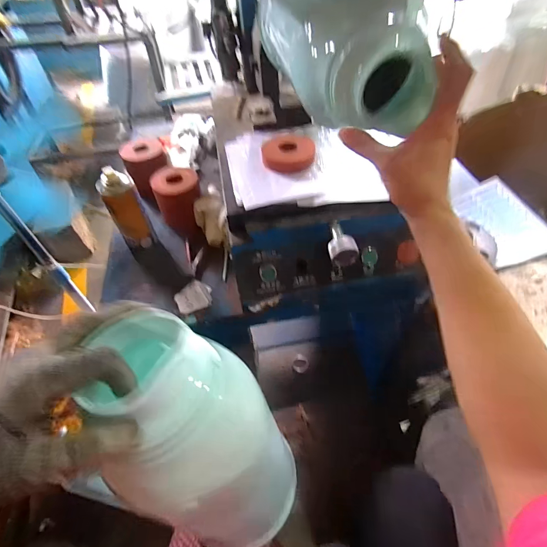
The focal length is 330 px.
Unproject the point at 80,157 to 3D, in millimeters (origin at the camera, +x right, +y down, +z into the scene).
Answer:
(-1302, -782, 2267)

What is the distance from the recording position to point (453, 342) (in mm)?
295

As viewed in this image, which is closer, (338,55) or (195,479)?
(195,479)

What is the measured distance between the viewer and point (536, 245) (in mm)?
667

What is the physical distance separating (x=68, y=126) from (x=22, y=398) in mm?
2415

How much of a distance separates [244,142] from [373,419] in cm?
85.9

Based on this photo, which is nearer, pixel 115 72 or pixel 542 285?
pixel 542 285

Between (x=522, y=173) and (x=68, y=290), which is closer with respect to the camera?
(x=68, y=290)

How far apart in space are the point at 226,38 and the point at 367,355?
948 mm

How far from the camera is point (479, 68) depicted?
2.088 m

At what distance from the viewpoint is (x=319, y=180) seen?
0.578m

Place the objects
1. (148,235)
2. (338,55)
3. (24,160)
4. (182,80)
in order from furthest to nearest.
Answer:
(182,80) > (24,160) > (148,235) > (338,55)

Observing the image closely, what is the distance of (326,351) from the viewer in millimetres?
1130

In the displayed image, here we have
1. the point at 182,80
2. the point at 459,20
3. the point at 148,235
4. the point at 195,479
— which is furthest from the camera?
the point at 459,20

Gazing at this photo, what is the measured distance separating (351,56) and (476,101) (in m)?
2.479

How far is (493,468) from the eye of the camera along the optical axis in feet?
0.841

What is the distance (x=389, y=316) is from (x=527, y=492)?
31.76 inches

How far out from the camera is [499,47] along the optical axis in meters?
2.055

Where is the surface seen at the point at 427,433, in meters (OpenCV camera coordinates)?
(0.299, 0.312, 0.637)

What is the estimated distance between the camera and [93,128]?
230.7cm

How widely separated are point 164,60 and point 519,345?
218.1 cm

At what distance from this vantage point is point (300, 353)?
4.092ft

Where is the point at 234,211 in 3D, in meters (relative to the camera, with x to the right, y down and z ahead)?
(-0.064, -0.103, 0.556)
